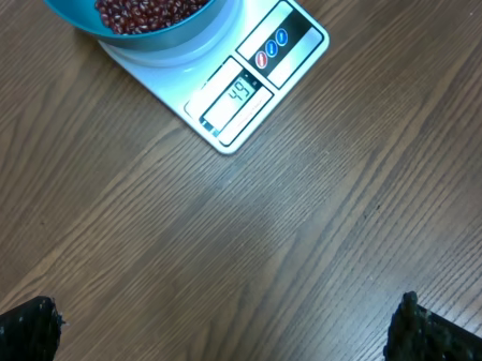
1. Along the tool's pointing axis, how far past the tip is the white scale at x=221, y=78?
Still 10.5 inches.
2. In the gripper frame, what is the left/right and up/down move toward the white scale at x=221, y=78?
Move the gripper 0.3 inches to the left and 1.0 inches up.
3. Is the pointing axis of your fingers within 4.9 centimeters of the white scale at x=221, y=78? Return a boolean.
True
